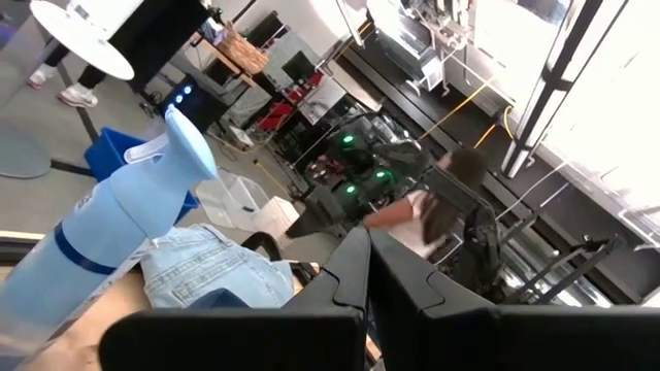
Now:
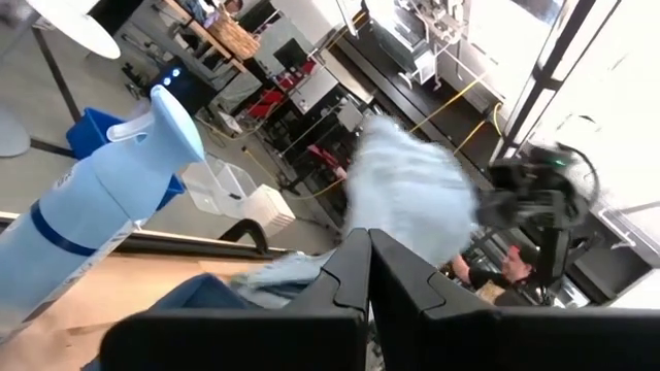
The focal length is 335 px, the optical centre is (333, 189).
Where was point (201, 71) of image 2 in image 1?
[212, 87]
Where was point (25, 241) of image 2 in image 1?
[48, 262]
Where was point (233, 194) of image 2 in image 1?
[246, 207]
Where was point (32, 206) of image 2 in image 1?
[55, 228]
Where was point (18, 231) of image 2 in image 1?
[42, 252]
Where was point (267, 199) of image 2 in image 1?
[280, 211]
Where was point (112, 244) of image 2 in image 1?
[131, 262]
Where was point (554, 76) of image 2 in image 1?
[564, 77]
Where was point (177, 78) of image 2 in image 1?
[189, 95]
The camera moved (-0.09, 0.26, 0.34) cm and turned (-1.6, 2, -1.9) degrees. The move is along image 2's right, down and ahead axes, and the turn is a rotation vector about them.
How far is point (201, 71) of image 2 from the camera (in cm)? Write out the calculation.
Match in image 1: (212, 87)
Lens distortion: small
With the camera's turn undone = (212, 87) rotated by (1.6, -2, 1.9) degrees = (201, 71)
Disparity in x = 201 - 201 = 0 px, too small to triangulate
Depth by eye: about 371.8 cm
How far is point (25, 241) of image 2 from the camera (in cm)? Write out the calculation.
Match in image 1: (48, 262)
Lens distortion: small
With the camera's turn undone = (48, 262) rotated by (1.6, -2, 1.9) degrees = (27, 244)
Disparity in y = 244 - 241 = 3 px, too small to triangulate
Depth by eye: about 22.3 cm
